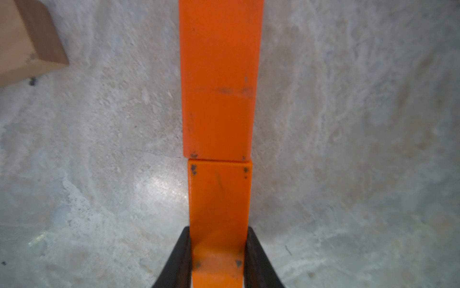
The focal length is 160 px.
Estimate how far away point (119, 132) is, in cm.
8.6
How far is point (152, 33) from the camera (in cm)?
7.2
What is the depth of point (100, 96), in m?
0.082
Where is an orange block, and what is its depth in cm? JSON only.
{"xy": [219, 181], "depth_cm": 7.2}
